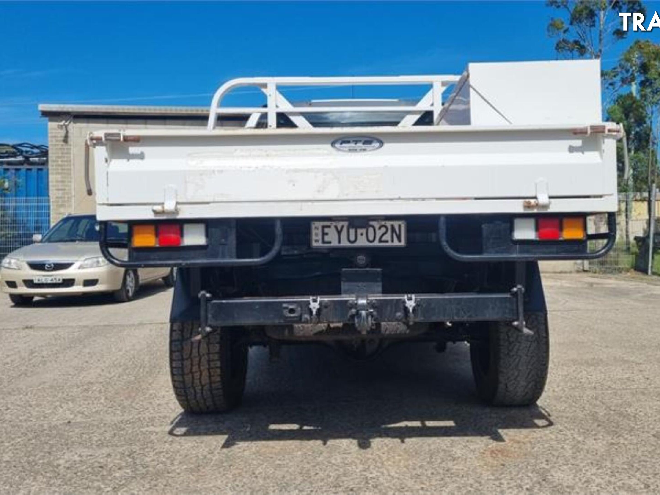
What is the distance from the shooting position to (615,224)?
3754 millimetres

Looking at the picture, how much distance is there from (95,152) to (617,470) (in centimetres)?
314

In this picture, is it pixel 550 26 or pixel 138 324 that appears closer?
pixel 138 324

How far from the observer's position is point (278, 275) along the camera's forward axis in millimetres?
4290

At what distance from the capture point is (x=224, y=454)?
13.1 ft

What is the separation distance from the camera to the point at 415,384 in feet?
18.0

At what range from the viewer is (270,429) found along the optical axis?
442cm

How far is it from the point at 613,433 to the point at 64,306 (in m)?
9.35

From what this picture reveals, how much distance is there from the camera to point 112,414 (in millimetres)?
4911

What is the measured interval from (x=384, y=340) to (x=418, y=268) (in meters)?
0.57

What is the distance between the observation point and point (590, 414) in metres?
4.56

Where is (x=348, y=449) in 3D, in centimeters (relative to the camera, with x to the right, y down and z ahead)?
(10, 113, 400)

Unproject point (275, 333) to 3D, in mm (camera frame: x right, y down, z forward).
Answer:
(-317, 502, 4185)

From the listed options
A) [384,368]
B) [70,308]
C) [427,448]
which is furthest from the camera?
[70,308]

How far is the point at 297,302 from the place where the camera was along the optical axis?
12.3ft

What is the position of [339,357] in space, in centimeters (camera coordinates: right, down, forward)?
(9, 103, 668)

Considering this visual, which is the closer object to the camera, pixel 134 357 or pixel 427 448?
pixel 427 448

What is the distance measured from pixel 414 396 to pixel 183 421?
1618mm

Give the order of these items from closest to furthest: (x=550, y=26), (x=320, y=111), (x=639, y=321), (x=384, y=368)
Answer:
(x=320, y=111)
(x=384, y=368)
(x=639, y=321)
(x=550, y=26)

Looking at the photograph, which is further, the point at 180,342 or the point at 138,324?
the point at 138,324

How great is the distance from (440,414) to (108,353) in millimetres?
3833

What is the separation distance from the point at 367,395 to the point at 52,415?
2.16m

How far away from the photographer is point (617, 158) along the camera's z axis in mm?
4162
